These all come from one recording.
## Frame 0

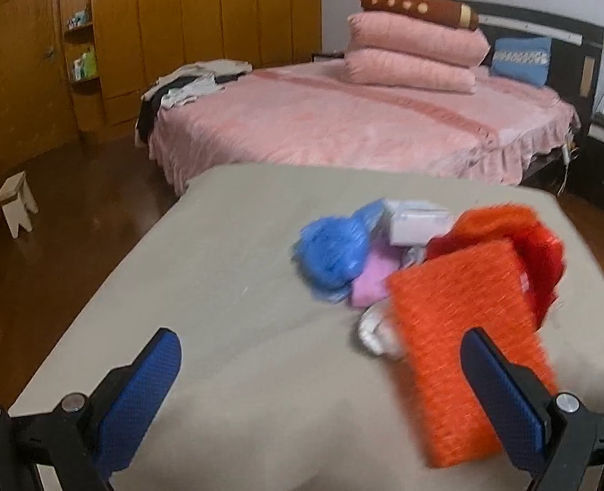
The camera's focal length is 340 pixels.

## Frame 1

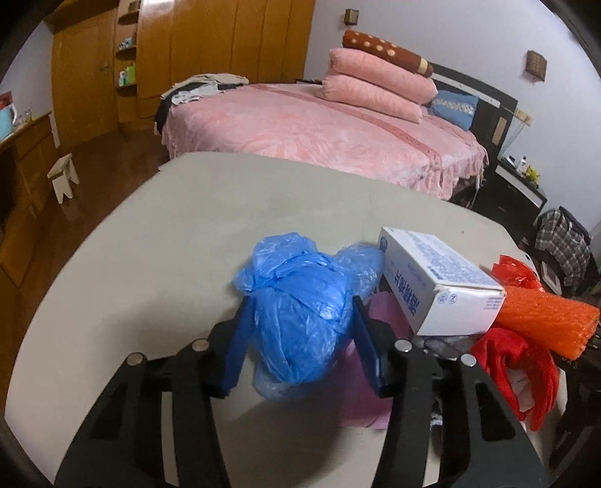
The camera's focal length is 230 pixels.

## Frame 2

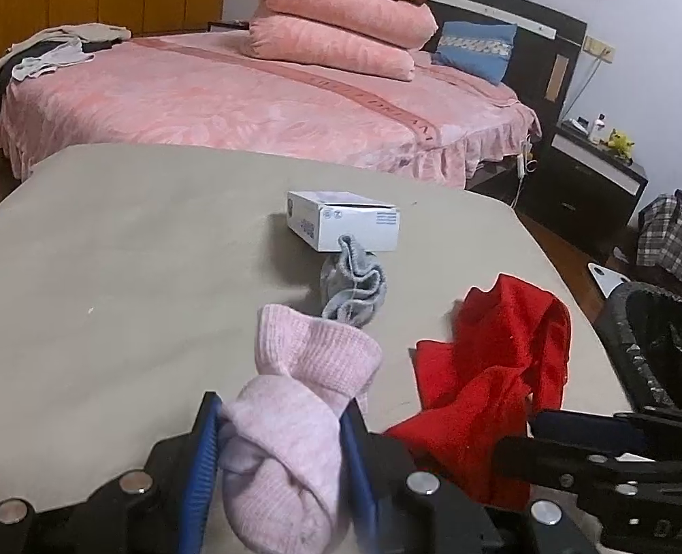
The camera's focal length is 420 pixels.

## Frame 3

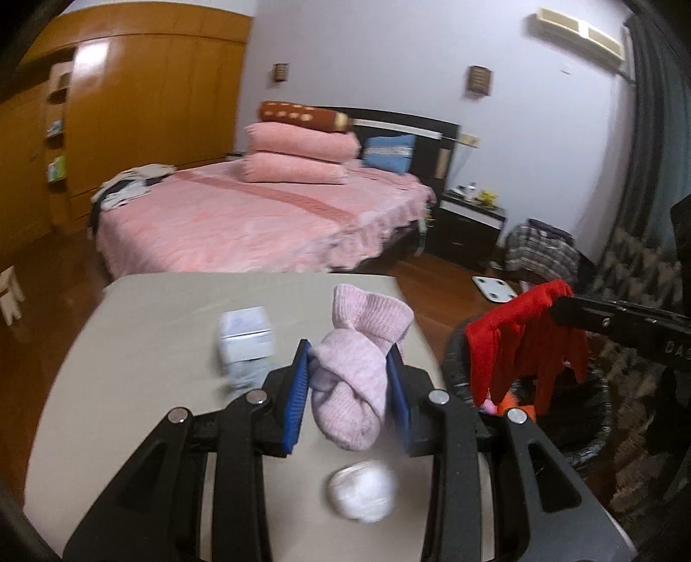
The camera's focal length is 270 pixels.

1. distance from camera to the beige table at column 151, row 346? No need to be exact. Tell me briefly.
The camera is 29cm from the beige table at column 151, row 346.
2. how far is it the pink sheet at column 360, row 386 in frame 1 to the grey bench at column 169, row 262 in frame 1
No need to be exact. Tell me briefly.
Close to 17cm.
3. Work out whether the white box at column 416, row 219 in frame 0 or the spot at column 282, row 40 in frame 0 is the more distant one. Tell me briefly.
The spot at column 282, row 40 in frame 0 is more distant.
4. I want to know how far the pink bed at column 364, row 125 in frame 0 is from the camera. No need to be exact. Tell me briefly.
88cm, roughly.
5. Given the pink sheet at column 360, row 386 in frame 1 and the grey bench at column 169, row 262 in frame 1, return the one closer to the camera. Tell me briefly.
The pink sheet is closer.
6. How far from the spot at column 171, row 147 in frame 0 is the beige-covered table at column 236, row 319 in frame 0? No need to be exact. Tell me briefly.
Straight line: 122cm.
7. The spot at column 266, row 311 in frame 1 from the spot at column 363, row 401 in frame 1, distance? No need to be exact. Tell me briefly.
Looks like 7cm.
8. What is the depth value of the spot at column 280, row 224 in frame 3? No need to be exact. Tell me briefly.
The spot at column 280, row 224 in frame 3 sits about 86cm away.
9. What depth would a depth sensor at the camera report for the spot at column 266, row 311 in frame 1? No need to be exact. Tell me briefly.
Roughly 11cm from the viewpoint.
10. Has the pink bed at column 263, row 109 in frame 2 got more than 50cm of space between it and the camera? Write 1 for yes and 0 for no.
1
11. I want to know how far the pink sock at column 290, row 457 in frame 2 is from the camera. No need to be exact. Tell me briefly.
I'd estimate 9cm.
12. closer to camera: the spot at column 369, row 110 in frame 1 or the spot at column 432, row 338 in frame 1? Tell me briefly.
The spot at column 432, row 338 in frame 1 is closer.
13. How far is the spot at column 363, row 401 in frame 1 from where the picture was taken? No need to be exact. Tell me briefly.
About 10cm from the camera.
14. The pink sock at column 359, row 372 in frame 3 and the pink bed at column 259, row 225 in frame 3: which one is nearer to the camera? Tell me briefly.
The pink sock is closest.
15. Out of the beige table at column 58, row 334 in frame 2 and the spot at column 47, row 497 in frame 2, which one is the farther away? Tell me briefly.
The beige table at column 58, row 334 in frame 2 is further.
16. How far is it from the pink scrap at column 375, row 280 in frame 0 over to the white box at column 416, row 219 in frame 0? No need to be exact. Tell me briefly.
About 6cm.
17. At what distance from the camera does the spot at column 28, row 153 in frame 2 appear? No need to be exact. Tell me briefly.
The spot at column 28, row 153 in frame 2 sits about 90cm away.
